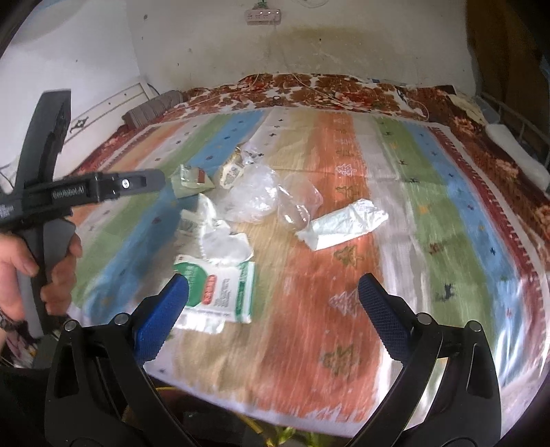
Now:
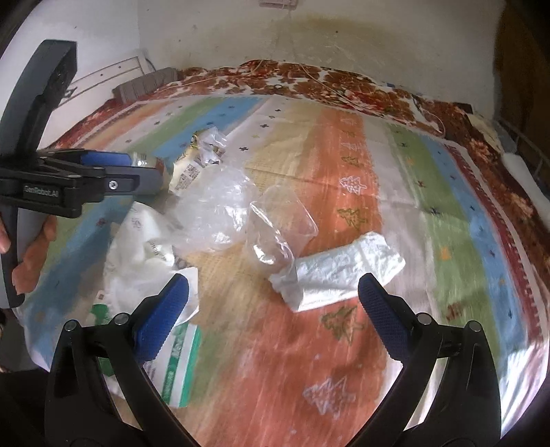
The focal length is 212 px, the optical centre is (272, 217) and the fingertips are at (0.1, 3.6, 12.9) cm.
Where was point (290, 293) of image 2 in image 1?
[310, 240]
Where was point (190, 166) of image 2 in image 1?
[233, 168]
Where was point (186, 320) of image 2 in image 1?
[246, 260]
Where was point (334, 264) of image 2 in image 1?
[336, 219]
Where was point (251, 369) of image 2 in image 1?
[291, 289]
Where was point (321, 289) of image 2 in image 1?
[330, 234]
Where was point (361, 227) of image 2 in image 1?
[354, 197]
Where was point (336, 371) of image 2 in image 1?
[348, 286]
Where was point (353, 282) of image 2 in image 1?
[350, 230]
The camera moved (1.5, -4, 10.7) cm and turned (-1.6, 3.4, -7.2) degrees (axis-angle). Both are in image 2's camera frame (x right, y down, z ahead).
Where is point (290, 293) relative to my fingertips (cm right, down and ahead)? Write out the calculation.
Same point in image 1: (310, 240)
Lens distortion: too large to triangulate
Estimated depth ≈ 18.0 cm
Right of the camera ≈ 1.6 cm
Down from the camera ≈ 6.7 cm
Offset = (right, down, depth) - fingertips = (1.6, 6.7, 18.0) - (0.1, 3.6, 12.9) = (1.5, 3.1, 5.1) cm
Would closing now pinch that exact spot? no
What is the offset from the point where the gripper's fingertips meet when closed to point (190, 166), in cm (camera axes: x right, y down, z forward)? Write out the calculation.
Same point in image 1: (233, 168)
Lens distortion: too large to triangulate
Estimated depth ≈ 17.7 cm
Right of the camera ≈ -7.4 cm
Down from the camera ≈ -4.7 cm
Offset = (right, down, depth) - fingertips = (-7.4, -4.7, 17.7) - (0.1, 3.6, 12.9) = (-7.5, -8.3, 4.8) cm
Would closing now pinch that exact spot? no
